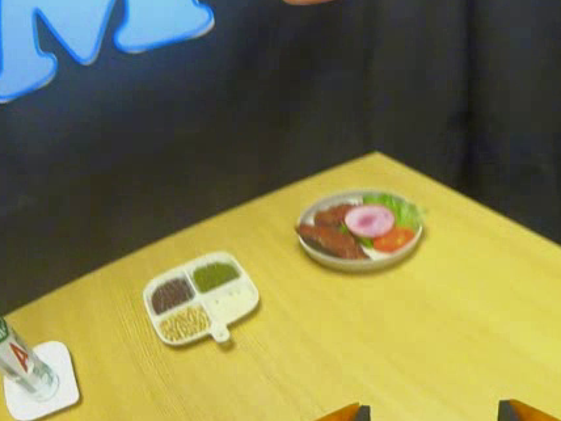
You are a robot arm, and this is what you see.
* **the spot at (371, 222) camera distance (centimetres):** 71.1
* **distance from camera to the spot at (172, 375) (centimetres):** 50.4
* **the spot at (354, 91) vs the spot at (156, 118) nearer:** spot at (156, 118)
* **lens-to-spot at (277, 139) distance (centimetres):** 86.9
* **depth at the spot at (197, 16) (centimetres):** 65.5
